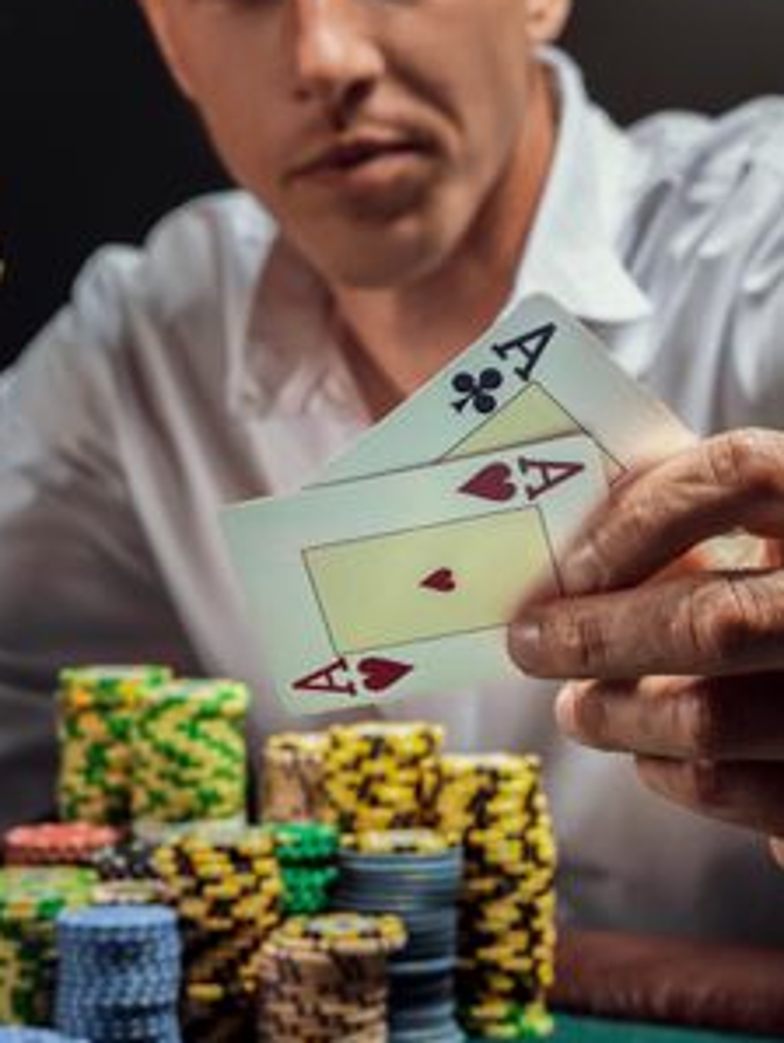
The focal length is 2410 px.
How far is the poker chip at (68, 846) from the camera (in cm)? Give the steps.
Opposite edges: (2, 844), (117, 843)
Actual size: about 4.1 cm
Size in pixels = sqrt((117 - 2)^2 + (844 - 843)^2) = 115 px
Distance = focal length * actual size / size in pixels = 2410 * 4.1 / 115 = 85.9 cm
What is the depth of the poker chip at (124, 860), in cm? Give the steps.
Opposite edges: (94, 859), (152, 859)
Actual size: about 1.9 cm
Size in pixels = 152 - 94 = 58 px
Distance = focal length * actual size / size in pixels = 2410 * 1.9 / 58 = 78.9 cm
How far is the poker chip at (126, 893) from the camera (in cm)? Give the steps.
Opposite edges: (92, 891), (166, 891)
Actual size: about 2.4 cm
Size in pixels = 166 - 92 = 74 px
Distance = focal length * actual size / size in pixels = 2410 * 2.4 / 74 = 78.2 cm
